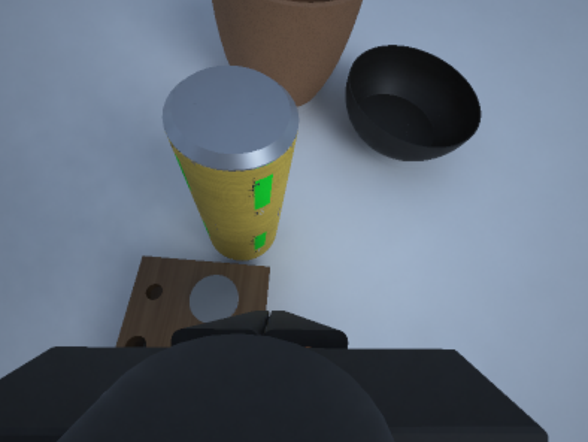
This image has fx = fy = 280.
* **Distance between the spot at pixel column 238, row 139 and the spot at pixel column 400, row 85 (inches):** 11
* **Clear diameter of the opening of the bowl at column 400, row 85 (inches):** 5
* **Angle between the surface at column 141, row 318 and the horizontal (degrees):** 0
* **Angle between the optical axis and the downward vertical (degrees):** 24
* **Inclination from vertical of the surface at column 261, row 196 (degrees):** 0
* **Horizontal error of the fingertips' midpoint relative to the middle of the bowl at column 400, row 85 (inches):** 9
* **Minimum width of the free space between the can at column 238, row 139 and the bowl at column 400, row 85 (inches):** 4
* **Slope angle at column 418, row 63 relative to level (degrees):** 79
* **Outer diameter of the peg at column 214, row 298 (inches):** 1
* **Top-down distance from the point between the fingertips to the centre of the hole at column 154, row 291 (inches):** 3
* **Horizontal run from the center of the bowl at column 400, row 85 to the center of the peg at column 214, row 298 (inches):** 9
